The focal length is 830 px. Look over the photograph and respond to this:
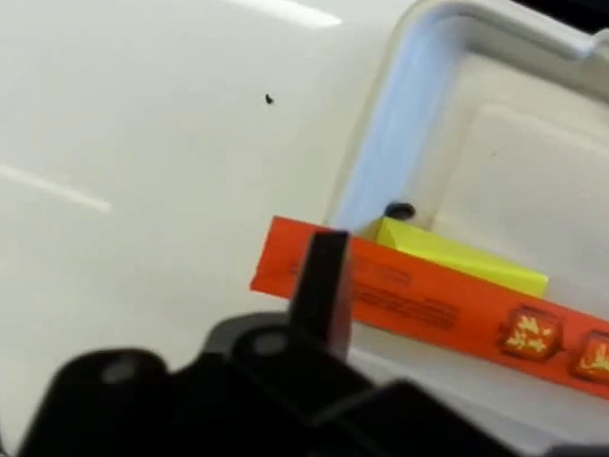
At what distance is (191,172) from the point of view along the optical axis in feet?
1.148

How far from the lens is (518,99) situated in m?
0.284

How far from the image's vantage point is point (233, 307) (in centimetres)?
36.1

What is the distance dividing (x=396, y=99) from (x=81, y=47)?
146 mm

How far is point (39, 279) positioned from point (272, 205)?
0.387 feet

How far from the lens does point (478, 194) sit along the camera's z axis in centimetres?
29.8

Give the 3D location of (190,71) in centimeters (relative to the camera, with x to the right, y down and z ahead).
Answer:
(-4.4, -6.3, 33.7)

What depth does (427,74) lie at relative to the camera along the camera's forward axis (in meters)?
0.279

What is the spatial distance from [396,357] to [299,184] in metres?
0.080

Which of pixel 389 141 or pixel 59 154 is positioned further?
pixel 59 154

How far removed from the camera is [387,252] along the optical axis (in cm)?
28.1

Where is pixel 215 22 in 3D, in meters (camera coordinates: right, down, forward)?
(-0.034, -0.080, 0.327)

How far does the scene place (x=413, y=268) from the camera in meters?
0.282

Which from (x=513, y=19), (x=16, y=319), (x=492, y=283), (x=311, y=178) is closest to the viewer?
(x=513, y=19)

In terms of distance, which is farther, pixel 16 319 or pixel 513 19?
pixel 16 319

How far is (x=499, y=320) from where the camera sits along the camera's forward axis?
28.4 cm

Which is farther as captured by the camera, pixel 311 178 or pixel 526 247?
pixel 311 178

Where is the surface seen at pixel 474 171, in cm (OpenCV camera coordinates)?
(6.1, -2.1, 29.6)

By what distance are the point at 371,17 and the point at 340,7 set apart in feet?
0.040

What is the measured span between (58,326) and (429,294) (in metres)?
0.189

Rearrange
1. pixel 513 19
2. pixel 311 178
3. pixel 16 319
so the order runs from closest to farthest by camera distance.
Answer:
pixel 513 19, pixel 311 178, pixel 16 319

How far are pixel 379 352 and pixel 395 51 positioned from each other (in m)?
0.110

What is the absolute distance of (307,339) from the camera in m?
0.121
